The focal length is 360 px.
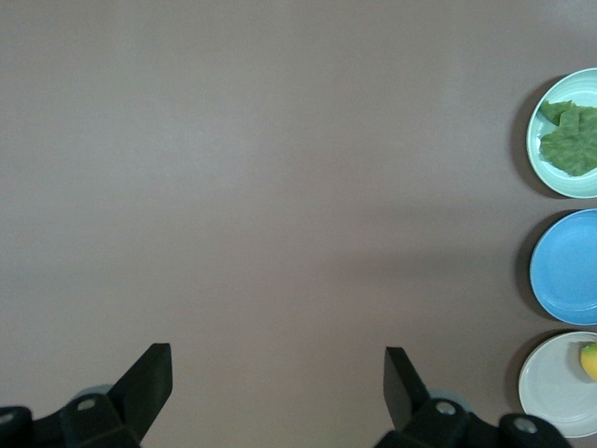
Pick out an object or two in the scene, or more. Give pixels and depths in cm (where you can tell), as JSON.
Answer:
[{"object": "lettuce", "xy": [571, 139], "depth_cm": 56.5}, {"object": "lemon", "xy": [590, 360]}]

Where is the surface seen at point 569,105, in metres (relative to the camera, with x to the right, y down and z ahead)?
(0.416, -0.191, 0.556)

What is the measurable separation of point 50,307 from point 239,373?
34.9cm

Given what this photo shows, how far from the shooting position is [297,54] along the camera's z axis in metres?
0.568

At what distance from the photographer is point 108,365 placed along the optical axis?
2.103ft

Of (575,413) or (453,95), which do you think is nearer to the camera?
(453,95)

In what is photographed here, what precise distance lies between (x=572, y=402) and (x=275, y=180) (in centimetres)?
65.7

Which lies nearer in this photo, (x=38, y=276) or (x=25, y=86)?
(x=25, y=86)

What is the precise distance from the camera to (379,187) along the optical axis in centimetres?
59.6

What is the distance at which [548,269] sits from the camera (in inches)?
23.64

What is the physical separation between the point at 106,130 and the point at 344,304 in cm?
48.9

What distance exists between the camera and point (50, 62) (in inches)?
22.37

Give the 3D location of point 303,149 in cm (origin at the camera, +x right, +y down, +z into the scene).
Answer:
(0.4, -12.7, 58.8)

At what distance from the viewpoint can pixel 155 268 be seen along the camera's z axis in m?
0.616

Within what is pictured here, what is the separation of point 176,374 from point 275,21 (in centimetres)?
61.9

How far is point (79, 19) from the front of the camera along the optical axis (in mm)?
559

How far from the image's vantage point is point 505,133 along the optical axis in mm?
584
